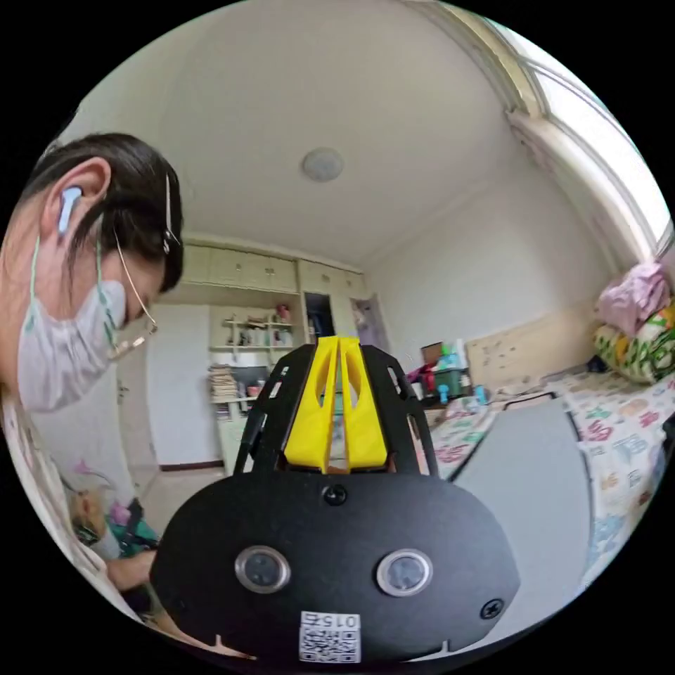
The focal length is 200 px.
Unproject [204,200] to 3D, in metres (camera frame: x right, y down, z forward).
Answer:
(-2.059, -2.178, 2.154)

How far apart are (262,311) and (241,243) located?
1448 mm

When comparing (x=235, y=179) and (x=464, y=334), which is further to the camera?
(x=464, y=334)

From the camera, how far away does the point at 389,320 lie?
4.301m

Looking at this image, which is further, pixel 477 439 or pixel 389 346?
pixel 389 346

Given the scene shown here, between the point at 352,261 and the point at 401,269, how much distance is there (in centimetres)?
117.0

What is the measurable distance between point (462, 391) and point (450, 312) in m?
1.421

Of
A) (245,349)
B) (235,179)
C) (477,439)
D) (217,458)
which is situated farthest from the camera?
(245,349)

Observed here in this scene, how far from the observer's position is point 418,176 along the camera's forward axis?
2375 millimetres

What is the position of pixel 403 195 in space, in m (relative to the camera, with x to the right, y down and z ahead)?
(1.141, -2.540, 2.750)

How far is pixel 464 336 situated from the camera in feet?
9.892

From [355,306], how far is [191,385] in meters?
3.739

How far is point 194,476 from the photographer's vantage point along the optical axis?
224.2cm

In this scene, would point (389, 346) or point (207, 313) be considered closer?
point (207, 313)

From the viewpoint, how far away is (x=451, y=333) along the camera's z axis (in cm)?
321.5

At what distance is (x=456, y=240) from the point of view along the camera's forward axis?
3.010m

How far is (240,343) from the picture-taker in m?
3.527

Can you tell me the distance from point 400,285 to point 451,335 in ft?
5.154

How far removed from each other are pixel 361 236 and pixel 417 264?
129.6 cm

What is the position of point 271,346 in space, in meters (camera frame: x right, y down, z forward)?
(-1.305, 0.089, 3.766)

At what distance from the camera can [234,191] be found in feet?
7.244

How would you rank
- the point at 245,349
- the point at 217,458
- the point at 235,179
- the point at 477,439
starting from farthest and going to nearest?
1. the point at 245,349
2. the point at 217,458
3. the point at 235,179
4. the point at 477,439

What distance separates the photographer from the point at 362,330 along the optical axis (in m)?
4.572
